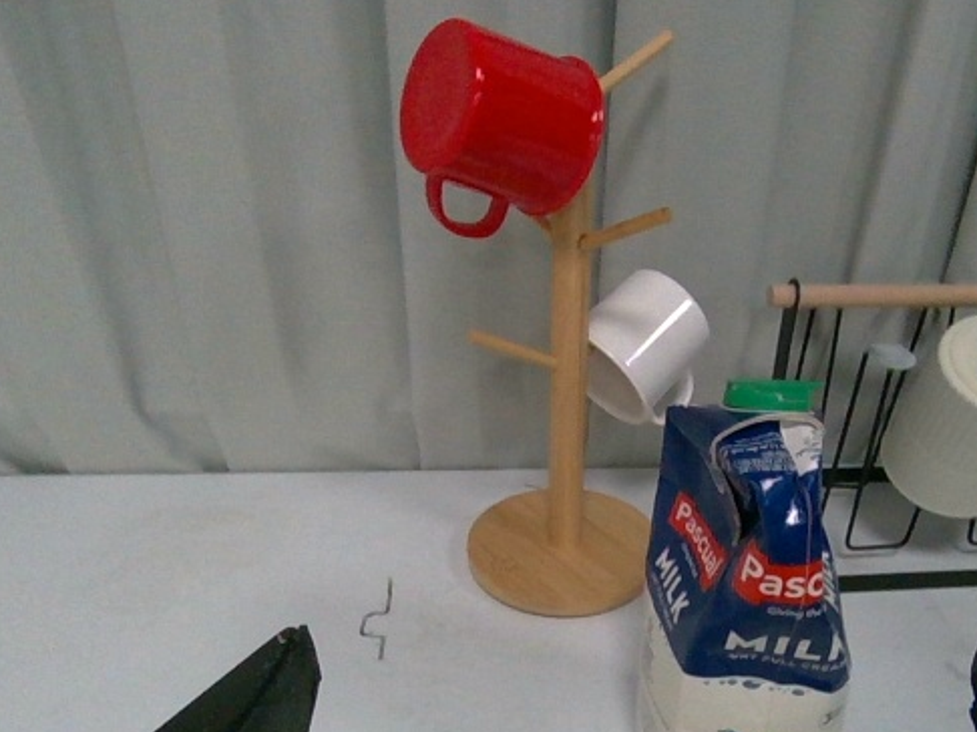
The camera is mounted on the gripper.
[INFO] fingertip closer (the green cap or the wooden mug tree): The green cap
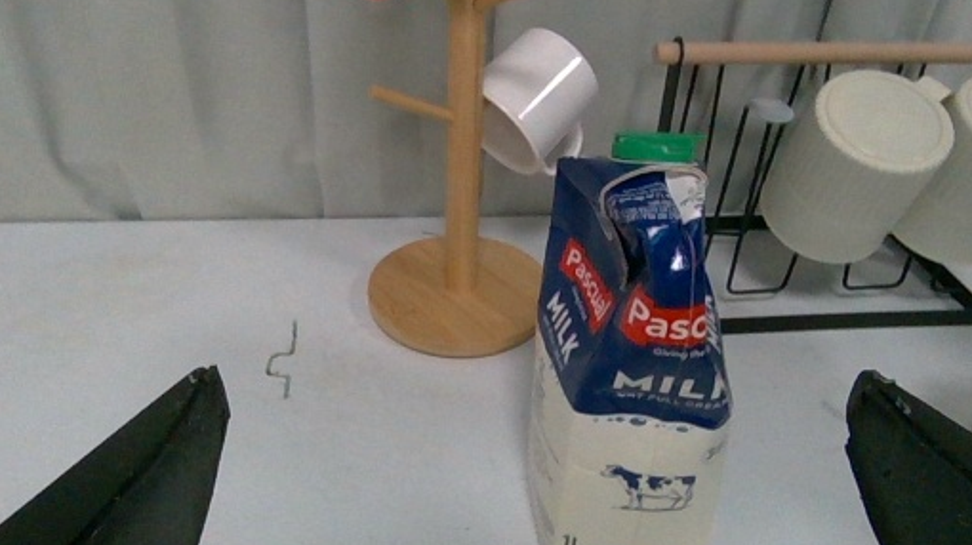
[INFO] fingertip closer (the green cap or the round wooden board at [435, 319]): The green cap
